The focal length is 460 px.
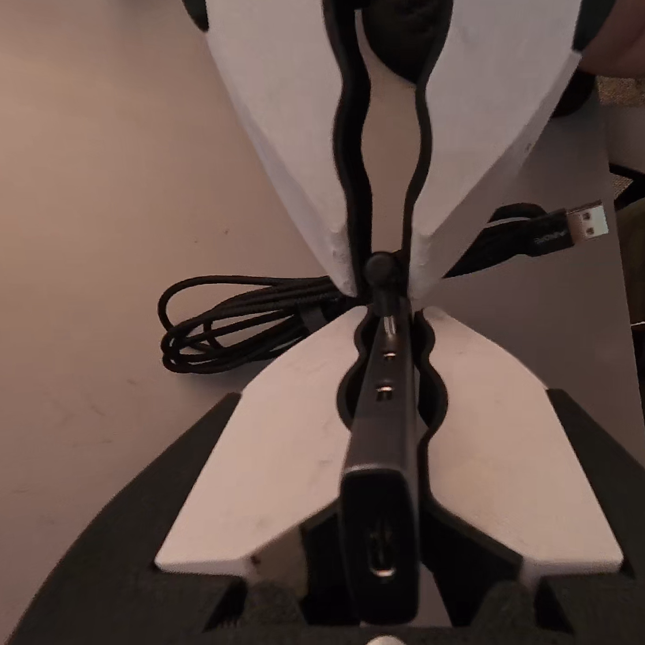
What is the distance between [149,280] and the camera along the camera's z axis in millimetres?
276

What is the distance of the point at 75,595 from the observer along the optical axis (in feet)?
0.214

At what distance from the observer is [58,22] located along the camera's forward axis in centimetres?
30.2

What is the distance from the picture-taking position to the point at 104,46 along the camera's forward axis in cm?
30.3

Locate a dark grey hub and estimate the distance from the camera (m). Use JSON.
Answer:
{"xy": [381, 478], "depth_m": 0.052}

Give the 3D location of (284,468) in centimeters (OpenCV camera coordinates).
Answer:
(-0.5, 2.5, 7.9)

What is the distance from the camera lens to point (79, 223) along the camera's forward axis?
0.279 metres

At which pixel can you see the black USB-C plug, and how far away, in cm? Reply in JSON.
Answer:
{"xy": [381, 267], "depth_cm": 9.9}

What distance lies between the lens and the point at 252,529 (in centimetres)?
6.9

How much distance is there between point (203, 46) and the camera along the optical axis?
0.312 m

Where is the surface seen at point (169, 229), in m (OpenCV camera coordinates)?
(-0.080, -0.051, 0.284)

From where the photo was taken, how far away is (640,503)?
2.46 inches
